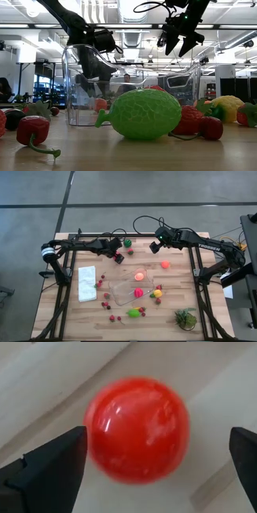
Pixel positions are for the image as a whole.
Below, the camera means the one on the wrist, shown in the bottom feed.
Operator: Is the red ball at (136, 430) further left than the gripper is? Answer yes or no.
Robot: Yes
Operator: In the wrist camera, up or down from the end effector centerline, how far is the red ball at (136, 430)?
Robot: Move 0.3 cm up.
